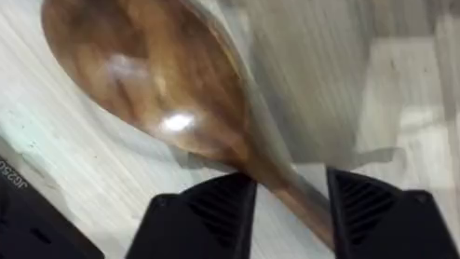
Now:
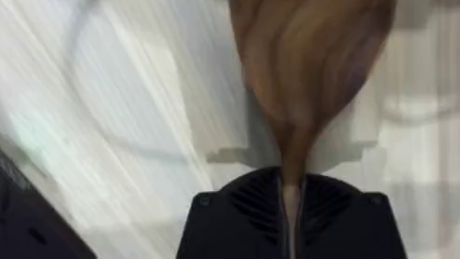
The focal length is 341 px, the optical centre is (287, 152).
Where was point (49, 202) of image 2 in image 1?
[49, 200]
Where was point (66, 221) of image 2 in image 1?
[68, 219]
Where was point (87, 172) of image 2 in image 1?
[80, 166]
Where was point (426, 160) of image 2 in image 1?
[432, 121]
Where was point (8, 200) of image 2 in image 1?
[7, 200]
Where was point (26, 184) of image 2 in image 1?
[22, 181]
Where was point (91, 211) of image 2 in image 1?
[91, 206]
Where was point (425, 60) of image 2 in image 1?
[415, 5]
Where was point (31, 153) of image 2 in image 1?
[22, 149]
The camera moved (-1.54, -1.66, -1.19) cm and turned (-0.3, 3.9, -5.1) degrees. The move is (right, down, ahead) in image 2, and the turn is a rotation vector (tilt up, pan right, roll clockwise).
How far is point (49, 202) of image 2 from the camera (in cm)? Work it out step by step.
Same point in image 1: (49, 200)
Lens distortion: small
Without the rotation = (49, 200) rotated by (0.3, -3.9, 5.1) degrees = (9, 177)
Disparity in x = 9 - 49 = -40 px
Pixels from centre = 9 - 287 = -278 px
Depth = (focal length × move right - pixels from centre × move ahead) / disparity = (341 × (-1.54) - (-278) × (-1.19)) / (-40) = (-525.14 - 330.82) / (-40) = -855.96 / (-40) = 21.4 cm
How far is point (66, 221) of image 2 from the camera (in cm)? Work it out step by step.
Same point in image 1: (68, 219)
Lens distortion: small
Without the rotation = (68, 219) rotated by (0.3, -3.9, 5.1) degrees = (29, 199)
Disparity in x = 29 - 66 = -37 px
Pixels from centre = 29 - 287 = -258 px
Depth = (focal length × move right - pixels from centre × move ahead) / disparity = (341 × (-1.54) - (-258) × (-1.19)) / (-37) = (-525.14 - 307.02) / (-37) = -832.16 / (-37) = 22.5 cm
